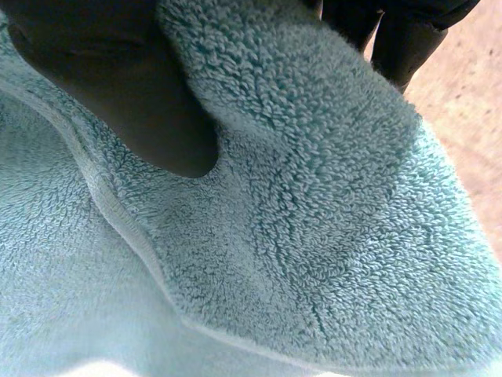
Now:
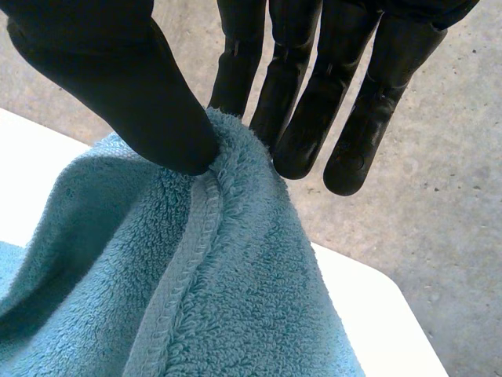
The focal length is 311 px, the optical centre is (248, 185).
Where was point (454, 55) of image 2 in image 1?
out of view
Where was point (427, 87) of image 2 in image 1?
out of view
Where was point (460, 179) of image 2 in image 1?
out of view
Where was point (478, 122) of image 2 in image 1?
out of view
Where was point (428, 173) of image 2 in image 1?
out of view
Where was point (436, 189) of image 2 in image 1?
out of view
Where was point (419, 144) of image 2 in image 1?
out of view
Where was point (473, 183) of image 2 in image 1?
out of view
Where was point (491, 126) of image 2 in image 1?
out of view
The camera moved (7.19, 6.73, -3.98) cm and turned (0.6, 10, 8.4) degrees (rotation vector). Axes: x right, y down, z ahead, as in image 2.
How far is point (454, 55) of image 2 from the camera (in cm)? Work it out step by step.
In image 1: out of view, so can't triangulate
Depth ~ 57.0 cm
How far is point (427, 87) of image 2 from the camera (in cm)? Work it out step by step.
In image 1: out of view, so can't triangulate
Depth ~ 58.9 cm
